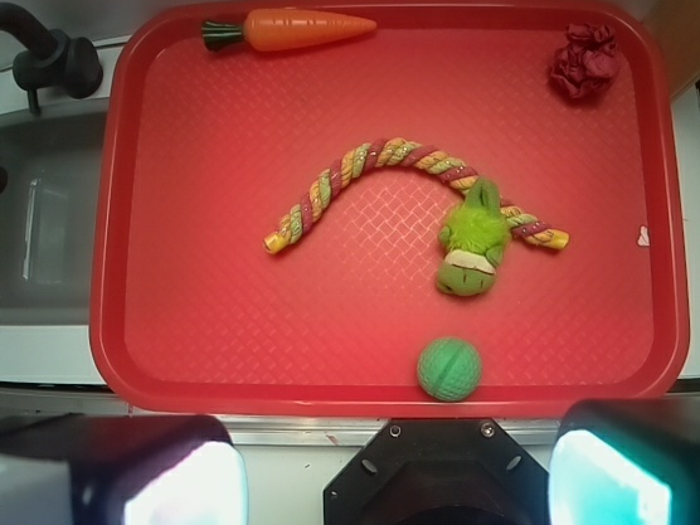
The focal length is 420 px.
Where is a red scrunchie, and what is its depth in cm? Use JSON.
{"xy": [584, 62], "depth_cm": 27.6}
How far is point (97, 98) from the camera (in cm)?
31.4
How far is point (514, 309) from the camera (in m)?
0.283
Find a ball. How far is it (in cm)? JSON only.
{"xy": [450, 369], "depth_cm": 24.6}
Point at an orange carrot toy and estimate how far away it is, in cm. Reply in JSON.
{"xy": [297, 30], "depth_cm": 29.2}
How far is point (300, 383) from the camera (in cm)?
28.4
